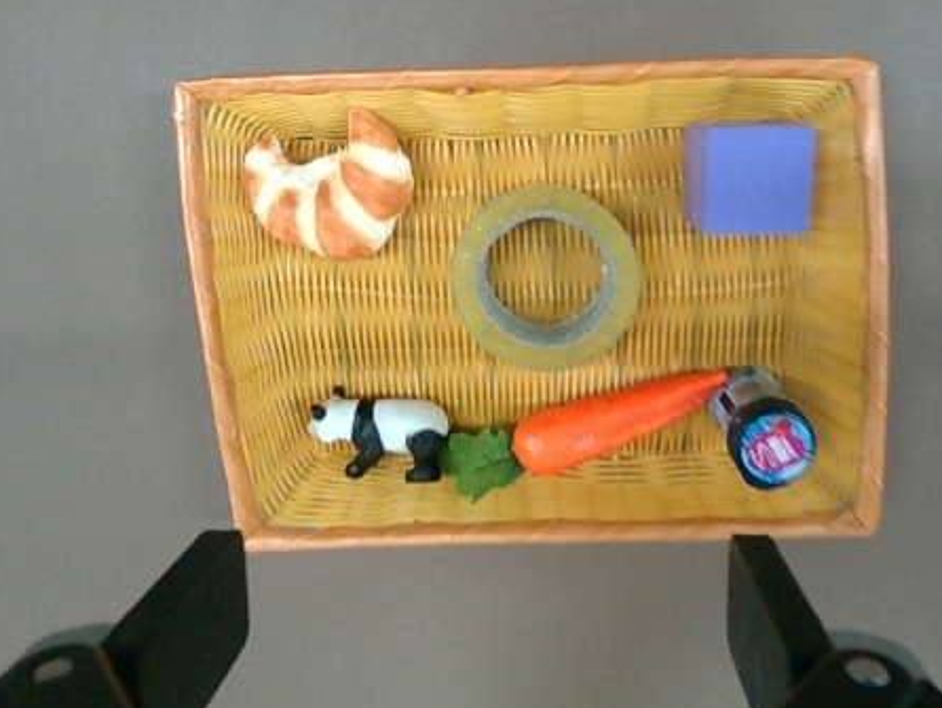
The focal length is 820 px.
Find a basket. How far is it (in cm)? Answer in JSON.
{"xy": [294, 326], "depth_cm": 53.0}
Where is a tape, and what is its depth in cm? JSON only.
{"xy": [567, 343], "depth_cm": 48.7}
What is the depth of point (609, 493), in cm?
52.0
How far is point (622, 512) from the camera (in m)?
0.504
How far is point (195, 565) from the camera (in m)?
0.134
